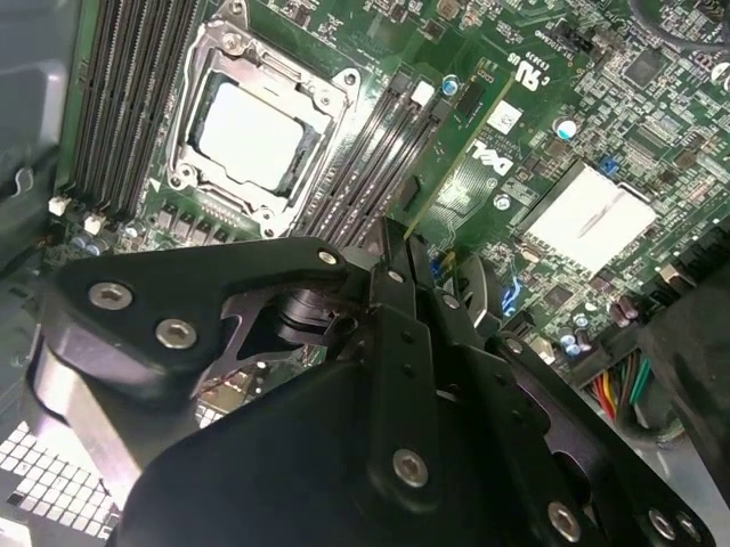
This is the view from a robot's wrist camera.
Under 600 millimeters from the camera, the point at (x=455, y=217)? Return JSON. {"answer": true}
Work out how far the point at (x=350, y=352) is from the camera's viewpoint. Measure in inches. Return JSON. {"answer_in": 3.8}
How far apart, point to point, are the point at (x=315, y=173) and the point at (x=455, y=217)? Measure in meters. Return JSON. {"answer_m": 0.075}
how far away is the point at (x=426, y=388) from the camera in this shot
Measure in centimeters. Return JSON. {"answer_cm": 8.1}
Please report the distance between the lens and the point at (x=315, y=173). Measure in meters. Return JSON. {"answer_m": 0.225}
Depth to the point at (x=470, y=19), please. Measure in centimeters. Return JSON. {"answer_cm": 18.2}
